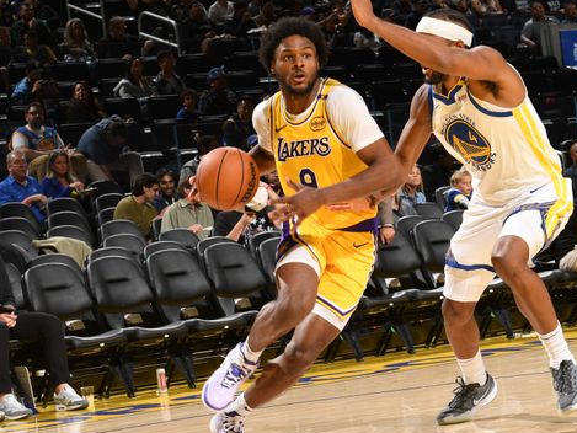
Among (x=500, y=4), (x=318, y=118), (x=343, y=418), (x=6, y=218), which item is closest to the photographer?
(x=318, y=118)

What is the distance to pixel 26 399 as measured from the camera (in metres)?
9.46

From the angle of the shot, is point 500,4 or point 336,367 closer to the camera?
point 336,367

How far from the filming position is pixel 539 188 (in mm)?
6241

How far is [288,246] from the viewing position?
19.0 ft

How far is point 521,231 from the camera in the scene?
19.9 ft

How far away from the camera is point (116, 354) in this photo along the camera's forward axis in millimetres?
10030

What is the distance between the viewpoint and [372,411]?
7166mm

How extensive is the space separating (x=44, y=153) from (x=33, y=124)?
0.31m

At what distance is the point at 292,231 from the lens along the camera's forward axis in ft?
18.9

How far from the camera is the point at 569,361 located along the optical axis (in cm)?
616

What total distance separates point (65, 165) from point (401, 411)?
6.43 metres

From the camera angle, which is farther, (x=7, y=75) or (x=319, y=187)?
(x=7, y=75)

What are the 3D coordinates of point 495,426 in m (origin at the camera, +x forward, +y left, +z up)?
(6.01, -0.94, -0.96)

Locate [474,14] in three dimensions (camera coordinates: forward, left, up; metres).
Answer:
(19.77, -2.79, 3.04)

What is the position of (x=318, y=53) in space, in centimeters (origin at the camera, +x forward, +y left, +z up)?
(580, -13, 71)

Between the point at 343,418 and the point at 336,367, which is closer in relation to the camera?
the point at 343,418

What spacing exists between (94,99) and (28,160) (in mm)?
1613

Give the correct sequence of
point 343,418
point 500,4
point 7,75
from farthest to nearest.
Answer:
point 500,4 → point 7,75 → point 343,418

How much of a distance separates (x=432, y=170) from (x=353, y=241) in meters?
8.35

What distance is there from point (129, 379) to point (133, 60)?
6.39 meters

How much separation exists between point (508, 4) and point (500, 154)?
15587 millimetres

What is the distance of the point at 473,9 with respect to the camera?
19884mm
